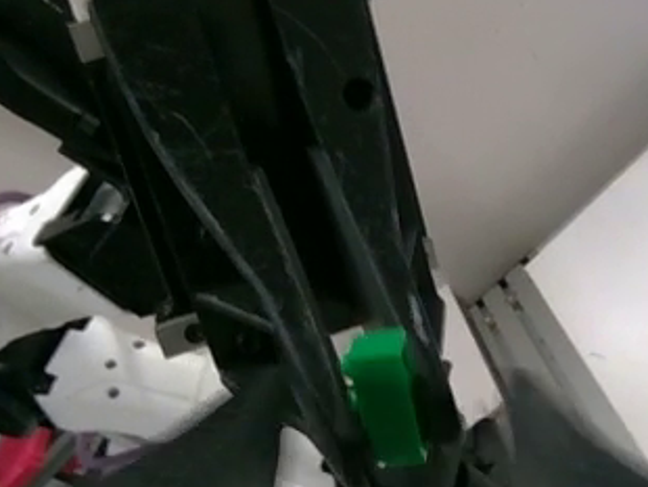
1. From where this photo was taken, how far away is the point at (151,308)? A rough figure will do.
Roughly 354mm from the viewpoint.
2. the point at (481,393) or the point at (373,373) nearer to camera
The point at (373,373), by the look of it.
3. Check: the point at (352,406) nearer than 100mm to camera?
No.
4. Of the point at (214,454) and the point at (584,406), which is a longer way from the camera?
The point at (584,406) lies farther out.
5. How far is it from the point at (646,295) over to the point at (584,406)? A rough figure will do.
roughly 97mm
